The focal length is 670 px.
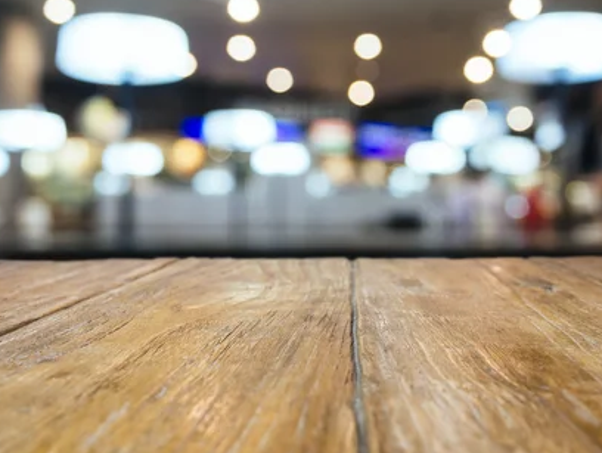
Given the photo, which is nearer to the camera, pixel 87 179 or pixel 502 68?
pixel 502 68

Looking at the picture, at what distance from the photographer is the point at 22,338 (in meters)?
0.59

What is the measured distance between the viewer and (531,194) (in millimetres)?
5614

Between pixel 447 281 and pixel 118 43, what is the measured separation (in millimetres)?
2466

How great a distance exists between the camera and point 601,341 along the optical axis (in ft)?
1.78

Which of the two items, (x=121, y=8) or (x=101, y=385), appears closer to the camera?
(x=101, y=385)

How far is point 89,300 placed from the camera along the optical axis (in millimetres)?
794

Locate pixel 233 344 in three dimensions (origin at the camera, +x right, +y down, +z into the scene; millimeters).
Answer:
(-55, 97, 551)

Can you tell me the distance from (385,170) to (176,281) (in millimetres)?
10424

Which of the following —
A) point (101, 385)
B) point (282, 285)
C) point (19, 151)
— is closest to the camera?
point (101, 385)

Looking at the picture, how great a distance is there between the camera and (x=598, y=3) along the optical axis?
6.28 metres

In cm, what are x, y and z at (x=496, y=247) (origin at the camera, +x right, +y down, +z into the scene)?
(133, 14, 444)

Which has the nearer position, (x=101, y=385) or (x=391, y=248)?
(x=101, y=385)

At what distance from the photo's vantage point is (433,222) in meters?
5.65

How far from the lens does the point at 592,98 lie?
7.68m

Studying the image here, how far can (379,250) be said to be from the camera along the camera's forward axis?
3740 millimetres

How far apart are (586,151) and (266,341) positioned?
7121mm

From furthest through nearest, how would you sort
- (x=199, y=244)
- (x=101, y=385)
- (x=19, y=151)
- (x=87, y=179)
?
(x=87, y=179), (x=19, y=151), (x=199, y=244), (x=101, y=385)

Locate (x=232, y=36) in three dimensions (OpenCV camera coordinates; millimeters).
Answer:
(-773, -2162, 7630)

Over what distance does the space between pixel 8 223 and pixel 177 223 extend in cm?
196

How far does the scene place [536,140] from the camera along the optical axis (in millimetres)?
10475

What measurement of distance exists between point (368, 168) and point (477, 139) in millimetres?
3205

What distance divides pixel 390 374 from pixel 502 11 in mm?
6706
